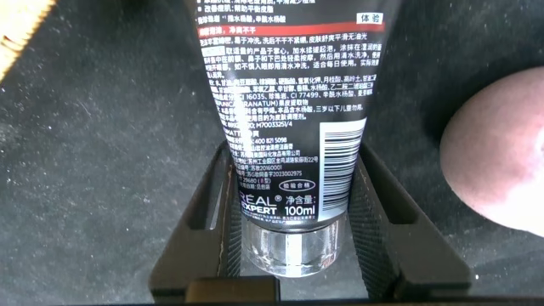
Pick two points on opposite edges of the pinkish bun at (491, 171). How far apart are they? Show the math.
Real size ≈ 5.5 cm
Edge pixels: (491, 84), (491, 220)
Apparent size = 220 − 84 = 136 px
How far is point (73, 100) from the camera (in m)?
0.12
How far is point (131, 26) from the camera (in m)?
0.10
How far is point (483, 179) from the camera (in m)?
0.10
